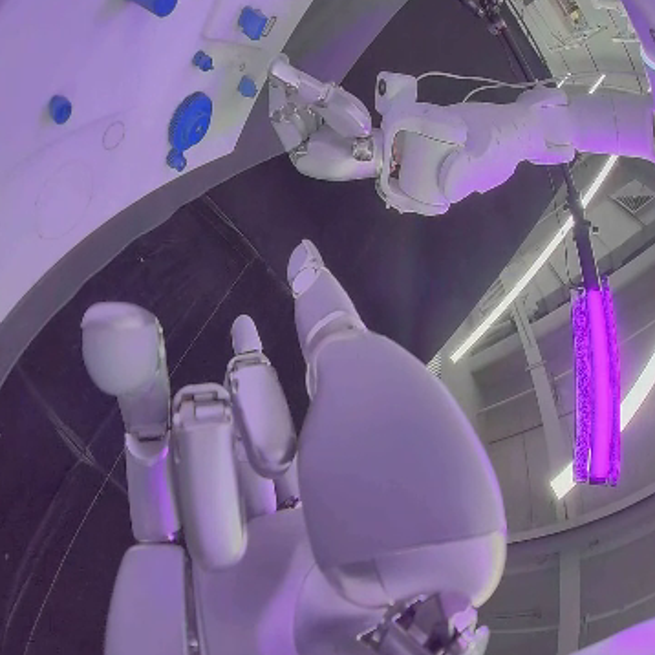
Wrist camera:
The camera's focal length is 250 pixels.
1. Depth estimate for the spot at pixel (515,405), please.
Depth: 231.4 centimetres.
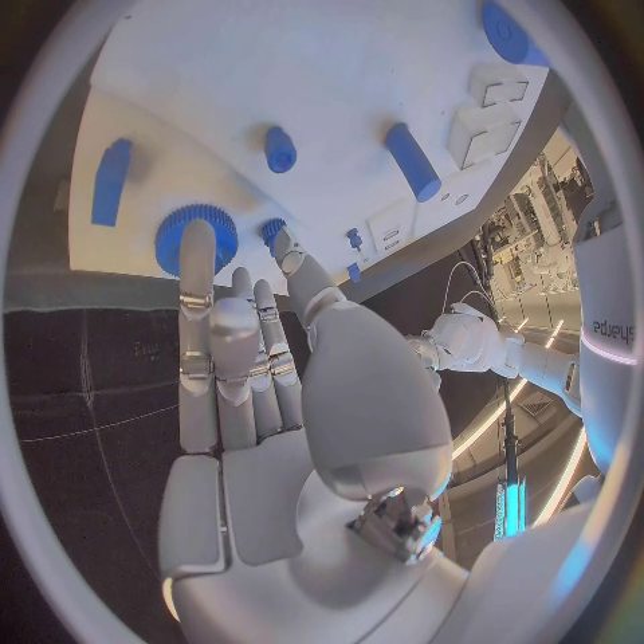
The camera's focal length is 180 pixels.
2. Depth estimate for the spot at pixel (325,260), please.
Depth: 24.5 centimetres.
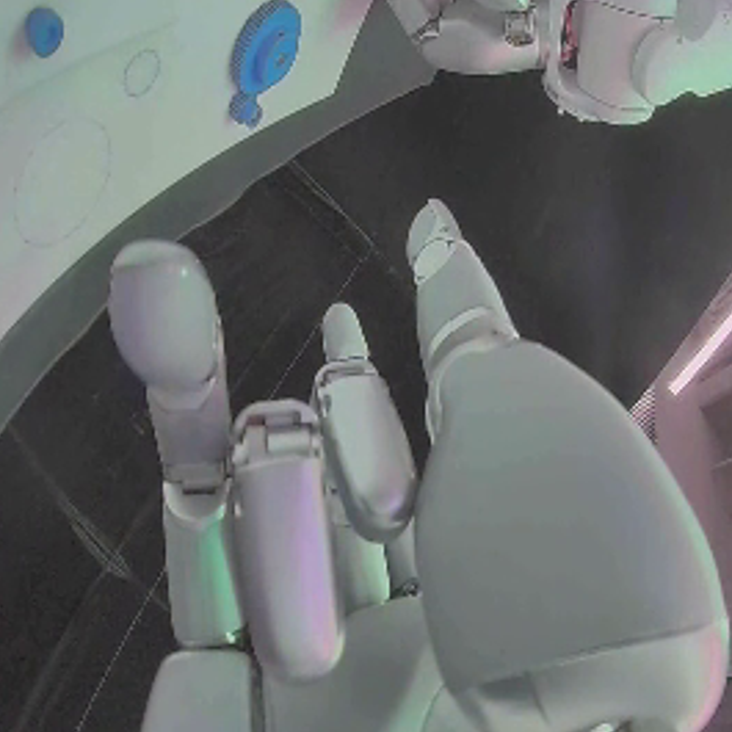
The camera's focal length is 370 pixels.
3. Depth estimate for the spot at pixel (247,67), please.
Depth: 22.4 centimetres.
